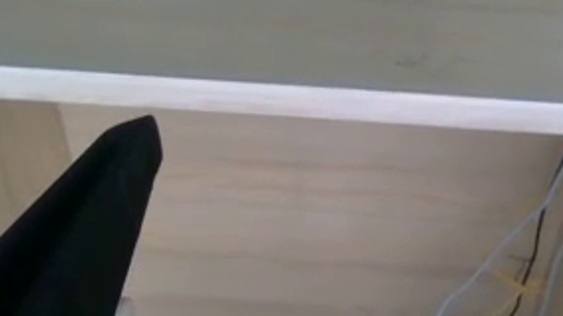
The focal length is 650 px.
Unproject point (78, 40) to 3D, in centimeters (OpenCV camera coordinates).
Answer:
(-10.0, -5.8, 33.9)

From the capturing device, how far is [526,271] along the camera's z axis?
3.055 feet

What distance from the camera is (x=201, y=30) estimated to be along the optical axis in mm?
349

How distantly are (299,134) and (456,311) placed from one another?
0.410 meters

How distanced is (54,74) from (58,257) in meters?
0.238

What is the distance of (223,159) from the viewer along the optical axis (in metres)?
0.900

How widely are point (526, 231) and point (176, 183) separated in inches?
19.75

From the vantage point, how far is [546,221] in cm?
86.8

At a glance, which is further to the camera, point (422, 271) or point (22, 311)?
point (422, 271)

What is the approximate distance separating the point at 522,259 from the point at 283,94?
0.735 m

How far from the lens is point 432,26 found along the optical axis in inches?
14.07

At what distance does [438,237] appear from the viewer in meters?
0.940

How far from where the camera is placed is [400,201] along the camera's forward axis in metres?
0.908

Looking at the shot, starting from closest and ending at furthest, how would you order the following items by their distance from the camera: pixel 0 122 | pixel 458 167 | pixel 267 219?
pixel 0 122 → pixel 458 167 → pixel 267 219

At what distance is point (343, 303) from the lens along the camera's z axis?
3.473ft

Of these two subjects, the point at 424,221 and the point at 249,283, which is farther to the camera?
the point at 249,283

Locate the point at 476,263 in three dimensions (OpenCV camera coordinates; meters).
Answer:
(0.299, 0.163, 0.959)

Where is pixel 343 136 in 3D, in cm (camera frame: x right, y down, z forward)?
(8.4, -2.7, 85.5)

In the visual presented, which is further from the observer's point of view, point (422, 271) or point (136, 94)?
point (422, 271)

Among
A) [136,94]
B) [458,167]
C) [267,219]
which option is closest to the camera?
[136,94]

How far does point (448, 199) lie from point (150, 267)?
19.14 inches

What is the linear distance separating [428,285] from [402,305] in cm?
6.4

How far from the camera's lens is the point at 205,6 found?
37.2 centimetres
